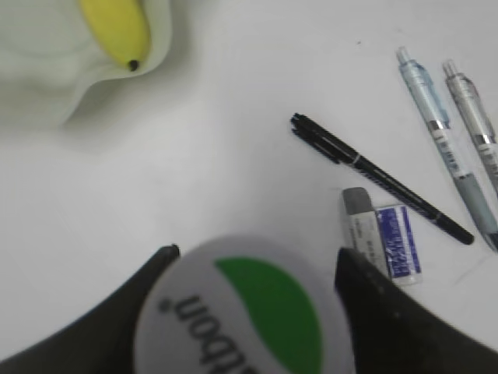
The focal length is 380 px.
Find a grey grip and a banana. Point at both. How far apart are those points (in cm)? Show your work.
Grey grip: pixel (468, 186), depth: about 25.2 cm
Banana: pixel (118, 23), depth: about 20.9 cm
Offset in the image plane: about 23.1 cm
Depth offset = 25.2 - 20.9 = 4.3 cm
Distance = sqrt(offset in the image plane^2 + depth offset^2) = sqrt(23.1^2 + 4.3^2) = 23.5 cm
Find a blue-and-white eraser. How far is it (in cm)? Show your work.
Position in the image: (405, 272)
Edges: (390, 206), (408, 284)
Apparent size = sqrt((408 - 390)^2 + (284 - 206)^2) = 80 px
Actual size: about 5.0 cm
Depth = focal length * actual size / apparent size = 380 * 5.0 / 80 = 23.8 cm
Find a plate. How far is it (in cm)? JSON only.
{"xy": [52, 58], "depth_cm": 25.7}
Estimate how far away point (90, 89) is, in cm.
25.8
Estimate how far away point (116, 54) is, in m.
0.21
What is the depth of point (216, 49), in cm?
26.1
